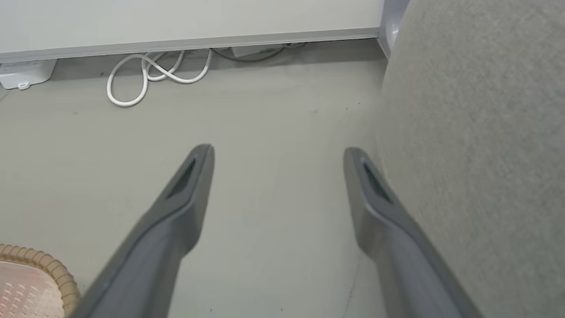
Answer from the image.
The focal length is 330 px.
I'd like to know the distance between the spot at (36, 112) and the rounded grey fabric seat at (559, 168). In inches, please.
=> 28.5 inches
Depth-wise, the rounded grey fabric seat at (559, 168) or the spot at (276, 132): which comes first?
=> The rounded grey fabric seat at (559, 168)
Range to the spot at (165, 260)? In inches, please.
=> 2.8 inches
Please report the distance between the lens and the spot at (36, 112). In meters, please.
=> 0.581 meters
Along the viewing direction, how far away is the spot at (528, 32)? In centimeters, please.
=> 13.1 centimeters
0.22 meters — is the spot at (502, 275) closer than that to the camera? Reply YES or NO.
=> YES
